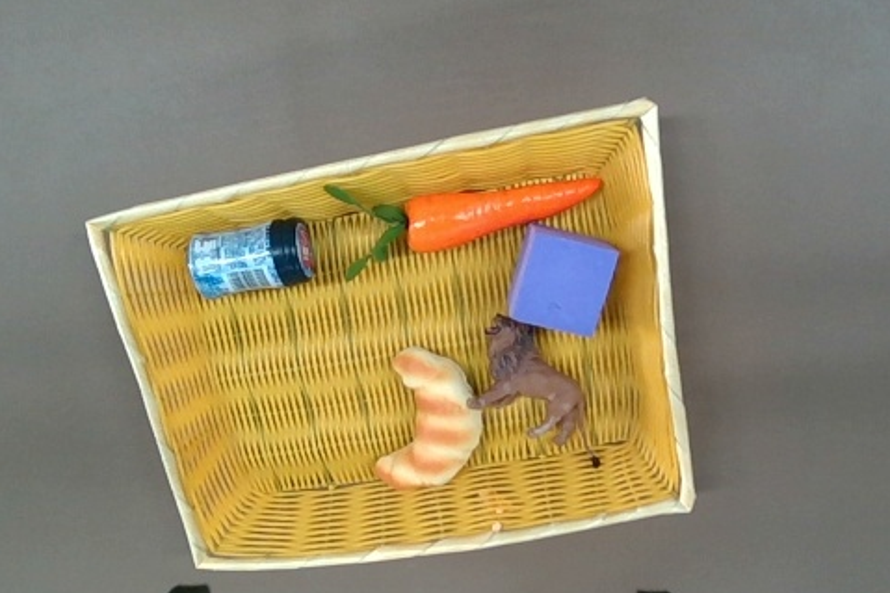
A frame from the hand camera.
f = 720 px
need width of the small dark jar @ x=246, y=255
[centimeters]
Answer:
4.3 centimeters.
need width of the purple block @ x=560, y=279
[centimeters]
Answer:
6.4 centimeters.
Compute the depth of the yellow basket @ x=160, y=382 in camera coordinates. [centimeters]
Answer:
53.5 centimeters.
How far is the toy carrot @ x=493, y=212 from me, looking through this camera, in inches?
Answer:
19.9 inches.
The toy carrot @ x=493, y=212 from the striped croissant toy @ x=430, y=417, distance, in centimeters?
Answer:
16.0 centimeters.
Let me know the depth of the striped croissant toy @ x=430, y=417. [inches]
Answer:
21.5 inches.
